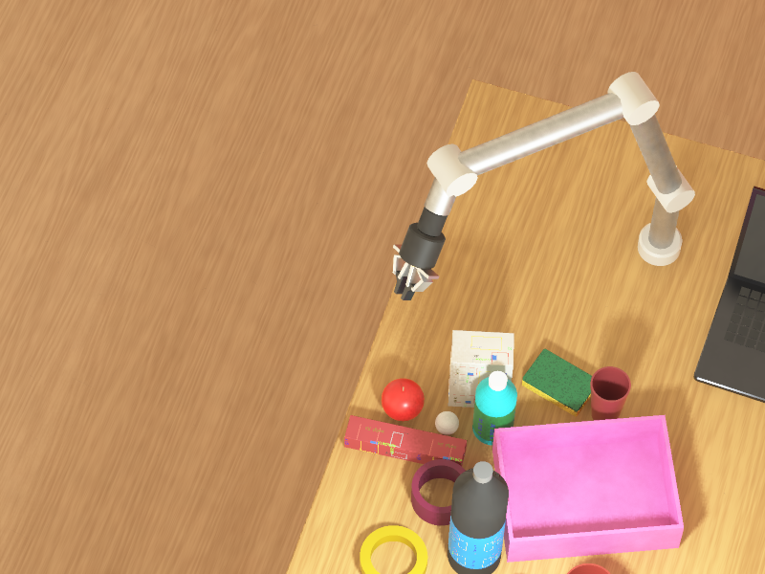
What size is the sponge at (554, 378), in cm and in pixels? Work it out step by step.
Physical size ≈ 11.2 cm
Endpoints: (532, 365), (588, 399)
Size in the image = √((588 − 532)² + (399 − 365)²) = 66 px
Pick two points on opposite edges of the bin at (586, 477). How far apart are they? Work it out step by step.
Physical size ≈ 22.0 cm
Endpoints: (582, 422), (593, 553)
Size in the image = √((593 − 582)² + (553 − 422)²) = 131 px
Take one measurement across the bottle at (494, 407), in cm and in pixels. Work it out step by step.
Physical size ≈ 6.6 cm
Endpoints: (475, 406), (515, 410)
Size in the image = √((515 − 475)² + (410 − 406)²) = 40 px
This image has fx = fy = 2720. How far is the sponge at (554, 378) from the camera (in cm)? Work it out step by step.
Distance = focal length × physical size ÷ size in the image = 2720 × 11.2 ÷ 66 = 461.6 cm
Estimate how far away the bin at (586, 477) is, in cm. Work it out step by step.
Distance = focal length × physical size ÷ size in the image = 2720 × 22.0 ÷ 131 = 456.8 cm
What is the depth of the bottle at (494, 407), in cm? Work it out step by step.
Distance = focal length × physical size ÷ size in the image = 2720 × 6.6 ÷ 40 = 448.8 cm
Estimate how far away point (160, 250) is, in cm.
571.0
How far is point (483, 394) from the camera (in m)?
4.45
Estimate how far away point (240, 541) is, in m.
5.37
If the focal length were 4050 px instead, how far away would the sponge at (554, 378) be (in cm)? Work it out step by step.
Distance = focal length × physical size ÷ size in the image = 4050 × 11.2 ÷ 66 = 687.3 cm
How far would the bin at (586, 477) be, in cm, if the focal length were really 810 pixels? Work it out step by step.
Distance = focal length × physical size ÷ size in the image = 810 × 22.0 ÷ 131 = 136.0 cm
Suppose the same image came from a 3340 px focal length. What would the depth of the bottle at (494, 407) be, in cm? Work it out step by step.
Distance = focal length × physical size ÷ size in the image = 3340 × 6.6 ÷ 40 = 551.1 cm
